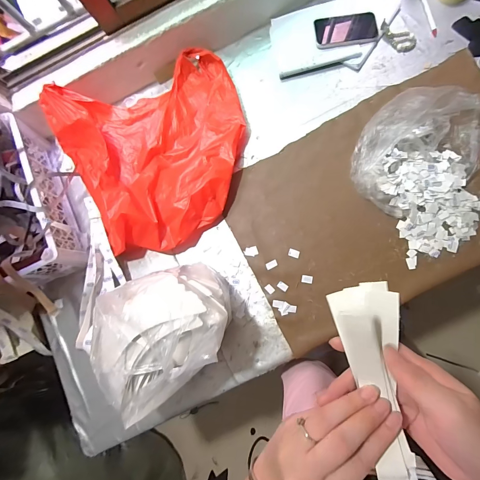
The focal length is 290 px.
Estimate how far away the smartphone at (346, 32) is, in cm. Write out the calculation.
Edge pixels: (315, 34), (377, 26)
Physical size across the line of sight: about 15.8 cm
Size in pixels = sqrt((377 - 315)^2 + (34 - 26)^2) = 63 px
Depth = focal length * physical size / size in pixels = 290 * 15.8 / 63 = 72.7 cm
